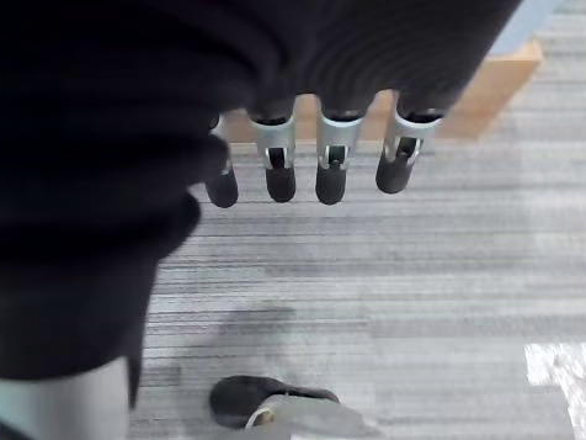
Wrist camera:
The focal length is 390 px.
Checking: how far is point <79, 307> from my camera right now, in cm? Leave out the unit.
6.6
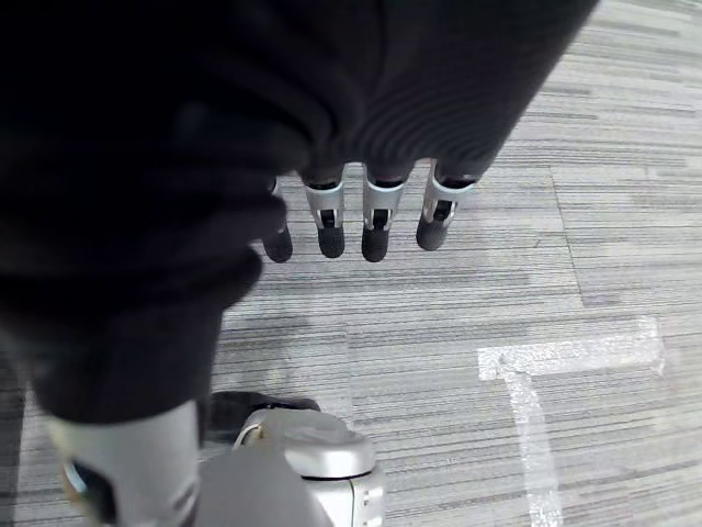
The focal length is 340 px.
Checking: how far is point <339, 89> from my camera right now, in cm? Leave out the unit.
6.7
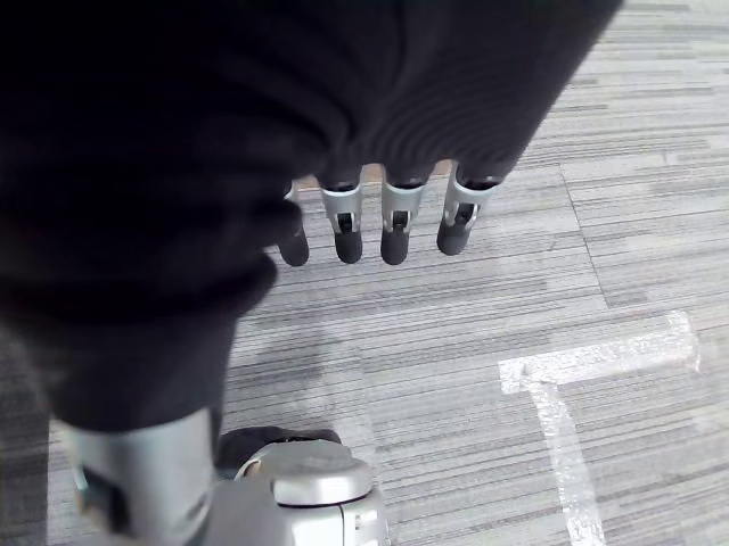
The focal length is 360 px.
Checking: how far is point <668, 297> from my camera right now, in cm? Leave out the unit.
63.9
